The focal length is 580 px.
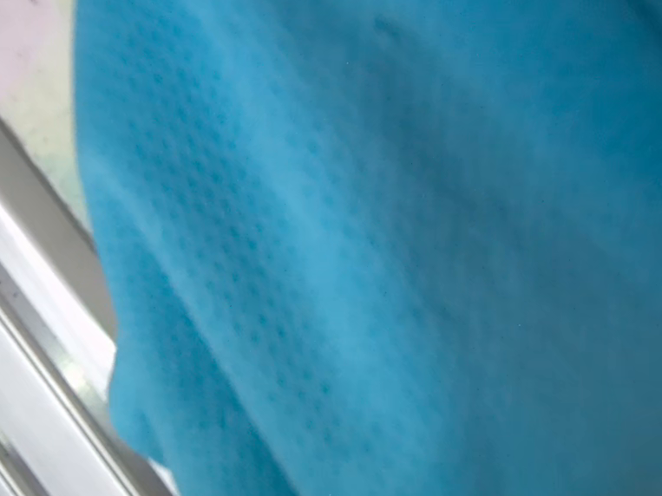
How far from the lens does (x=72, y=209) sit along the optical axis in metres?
0.099

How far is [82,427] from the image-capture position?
0.369 feet

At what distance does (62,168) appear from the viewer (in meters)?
0.096

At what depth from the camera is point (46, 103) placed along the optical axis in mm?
93
